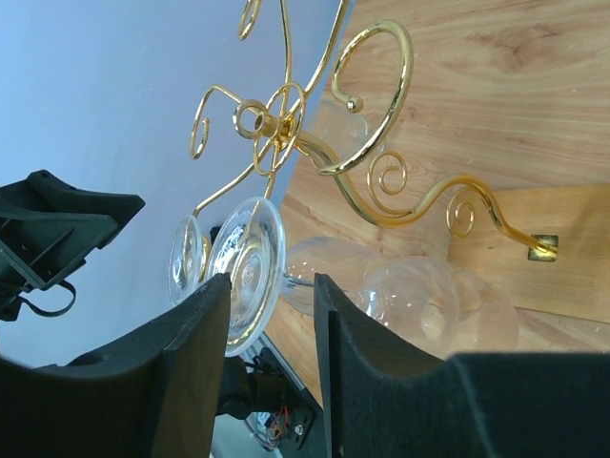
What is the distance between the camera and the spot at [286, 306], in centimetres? The spot at [286, 306] sits about 77.0 cm away.
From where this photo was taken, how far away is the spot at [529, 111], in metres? The depth is 0.462 m.
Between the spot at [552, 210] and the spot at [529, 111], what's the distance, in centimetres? 13.0 cm
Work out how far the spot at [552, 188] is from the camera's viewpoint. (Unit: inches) Roughly 15.9 in from the viewpoint.
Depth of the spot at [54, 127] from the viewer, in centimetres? I'd say 69.9 cm.
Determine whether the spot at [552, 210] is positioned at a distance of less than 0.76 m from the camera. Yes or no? Yes
